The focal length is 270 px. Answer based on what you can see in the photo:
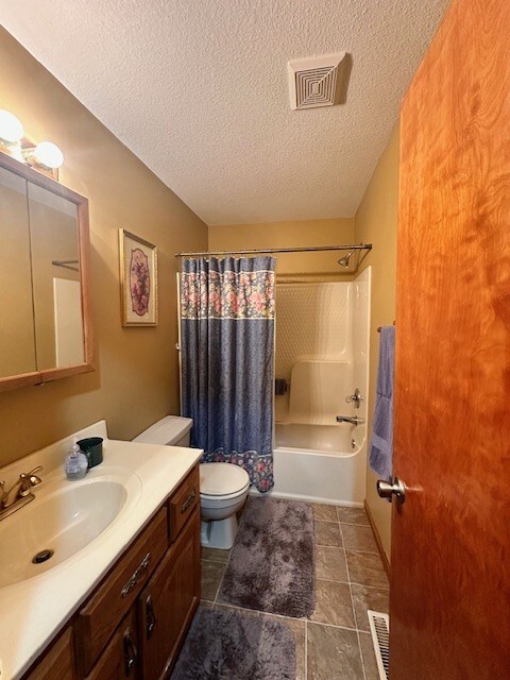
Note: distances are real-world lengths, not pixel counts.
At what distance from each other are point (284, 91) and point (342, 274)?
1.70 m

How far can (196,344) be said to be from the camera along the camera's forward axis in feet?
6.88

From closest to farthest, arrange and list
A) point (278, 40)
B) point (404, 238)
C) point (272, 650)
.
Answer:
point (404, 238) → point (278, 40) → point (272, 650)

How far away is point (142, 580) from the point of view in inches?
32.3

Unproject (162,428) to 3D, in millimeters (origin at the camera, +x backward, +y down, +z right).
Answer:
(-1729, 575, -602)

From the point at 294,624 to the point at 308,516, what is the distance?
72 centimetres

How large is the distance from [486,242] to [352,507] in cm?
218

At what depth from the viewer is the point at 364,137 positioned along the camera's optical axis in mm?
1449

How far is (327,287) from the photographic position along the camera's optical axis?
8.77ft

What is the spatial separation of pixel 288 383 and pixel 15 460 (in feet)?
7.41

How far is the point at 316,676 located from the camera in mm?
1071

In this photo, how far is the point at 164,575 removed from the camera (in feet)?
3.09

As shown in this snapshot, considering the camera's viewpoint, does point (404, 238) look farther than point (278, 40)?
No

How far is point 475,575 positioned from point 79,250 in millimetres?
1565

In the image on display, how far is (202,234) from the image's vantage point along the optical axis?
2.62 metres

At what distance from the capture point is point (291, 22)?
895 mm

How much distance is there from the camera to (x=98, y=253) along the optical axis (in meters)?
1.31

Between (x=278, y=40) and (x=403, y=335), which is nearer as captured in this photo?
(x=403, y=335)

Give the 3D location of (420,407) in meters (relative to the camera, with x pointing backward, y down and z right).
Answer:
(-0.68, 0.17, 0.42)

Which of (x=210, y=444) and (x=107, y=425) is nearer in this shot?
(x=107, y=425)

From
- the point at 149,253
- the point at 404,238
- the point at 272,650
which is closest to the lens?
the point at 404,238

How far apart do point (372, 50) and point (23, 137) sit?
131 cm

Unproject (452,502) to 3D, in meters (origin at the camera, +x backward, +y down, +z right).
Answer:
(-0.54, 0.32, 0.40)
